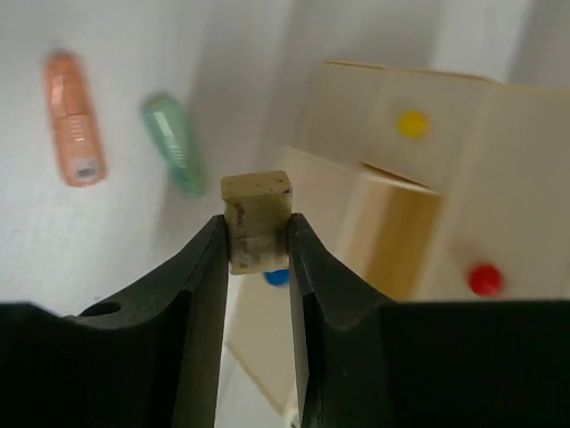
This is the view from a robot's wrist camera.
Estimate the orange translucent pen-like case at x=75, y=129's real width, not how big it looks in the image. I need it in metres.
About 0.026m

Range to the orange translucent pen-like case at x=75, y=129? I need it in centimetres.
About 27.6cm

